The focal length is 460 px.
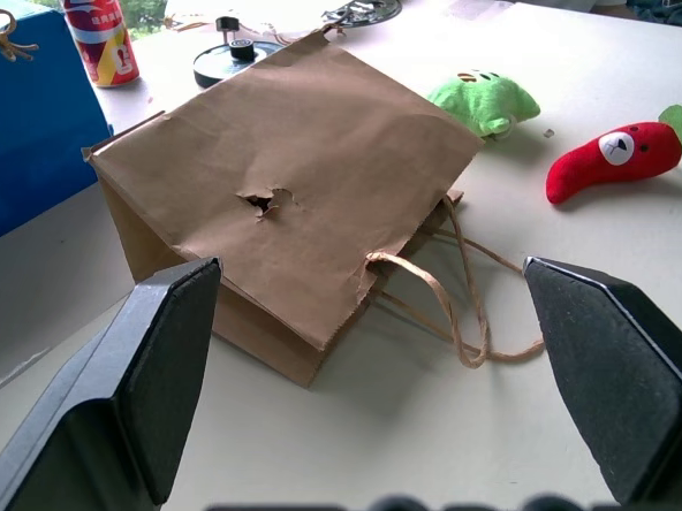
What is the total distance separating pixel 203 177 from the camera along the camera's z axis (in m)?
0.229

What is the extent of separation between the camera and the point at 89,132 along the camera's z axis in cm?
32.5

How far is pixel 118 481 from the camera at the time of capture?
6.5 centimetres

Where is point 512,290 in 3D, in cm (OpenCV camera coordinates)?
(10.4, 2.1, 27.6)

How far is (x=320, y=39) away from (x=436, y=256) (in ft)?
0.572

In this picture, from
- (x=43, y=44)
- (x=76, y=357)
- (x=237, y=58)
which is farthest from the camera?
(x=237, y=58)

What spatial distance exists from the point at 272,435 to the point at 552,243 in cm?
22.0

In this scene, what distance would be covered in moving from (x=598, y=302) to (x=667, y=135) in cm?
32.8

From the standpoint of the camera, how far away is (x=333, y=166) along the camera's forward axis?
25.5cm

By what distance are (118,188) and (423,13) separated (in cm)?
61.2

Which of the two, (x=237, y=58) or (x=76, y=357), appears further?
(x=237, y=58)

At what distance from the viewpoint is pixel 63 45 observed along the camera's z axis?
288 mm

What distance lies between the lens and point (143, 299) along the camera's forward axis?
75 millimetres

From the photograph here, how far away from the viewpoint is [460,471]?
201mm

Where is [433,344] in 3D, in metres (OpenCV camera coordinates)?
(0.051, 0.049, 0.249)

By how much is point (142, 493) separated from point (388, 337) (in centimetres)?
19.3

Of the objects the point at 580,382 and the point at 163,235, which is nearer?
the point at 580,382

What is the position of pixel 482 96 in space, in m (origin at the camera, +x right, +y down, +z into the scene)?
(0.110, -0.125, 0.353)

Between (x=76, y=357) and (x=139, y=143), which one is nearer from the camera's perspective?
(x=76, y=357)

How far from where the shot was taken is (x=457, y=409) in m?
0.222

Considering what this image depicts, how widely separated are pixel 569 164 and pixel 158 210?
0.947 ft

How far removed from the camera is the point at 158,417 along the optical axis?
6.9 cm

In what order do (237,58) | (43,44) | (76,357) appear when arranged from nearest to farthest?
(76,357), (43,44), (237,58)
